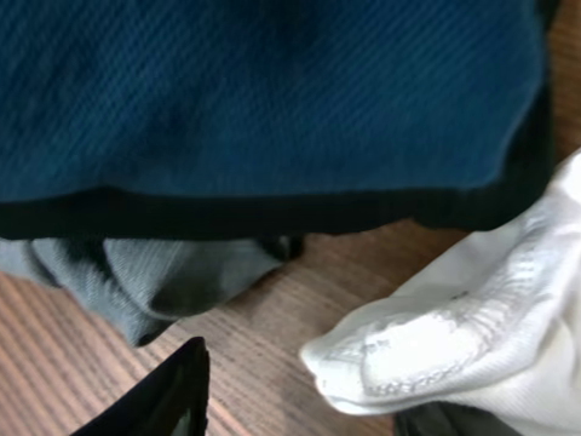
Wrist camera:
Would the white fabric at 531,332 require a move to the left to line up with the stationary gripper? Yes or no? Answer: Yes.
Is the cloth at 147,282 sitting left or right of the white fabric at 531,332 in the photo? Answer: Left.
